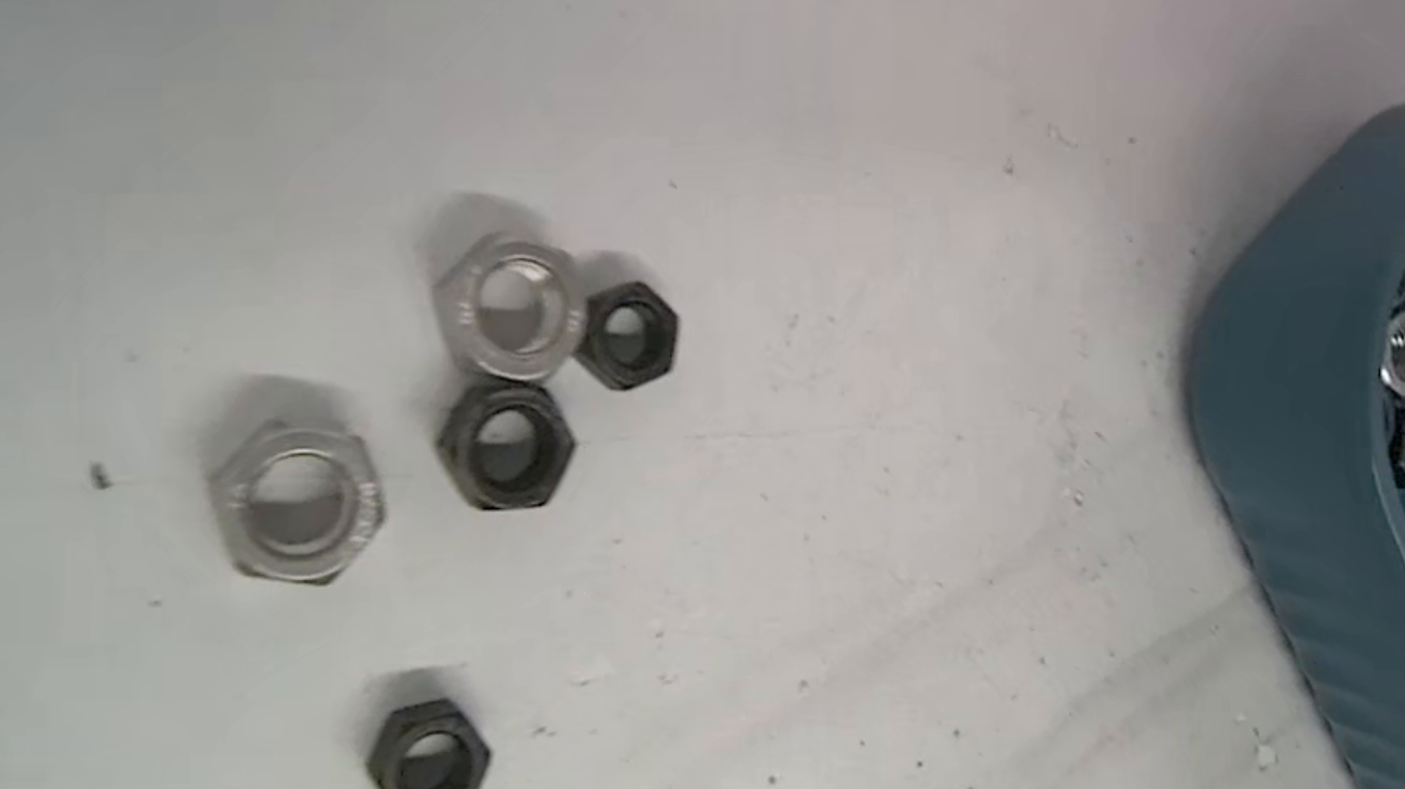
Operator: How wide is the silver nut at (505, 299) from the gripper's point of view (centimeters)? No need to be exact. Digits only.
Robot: 3
